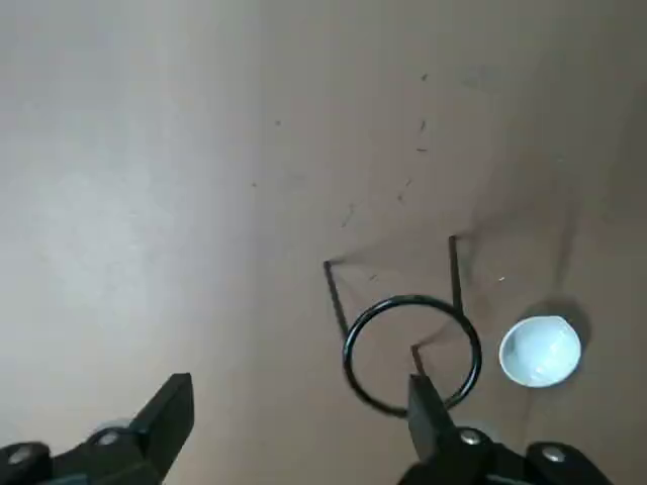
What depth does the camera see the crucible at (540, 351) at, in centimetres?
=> Roughly 34.0 centimetres.
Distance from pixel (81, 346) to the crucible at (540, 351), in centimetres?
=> ~44.1 centimetres
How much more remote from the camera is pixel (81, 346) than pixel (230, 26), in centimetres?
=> by 8.9 centimetres
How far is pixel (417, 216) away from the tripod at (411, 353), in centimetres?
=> Around 12.9 centimetres.
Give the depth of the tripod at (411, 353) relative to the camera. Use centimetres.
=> That's 36.4 centimetres.
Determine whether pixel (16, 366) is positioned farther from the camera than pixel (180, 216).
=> Yep.
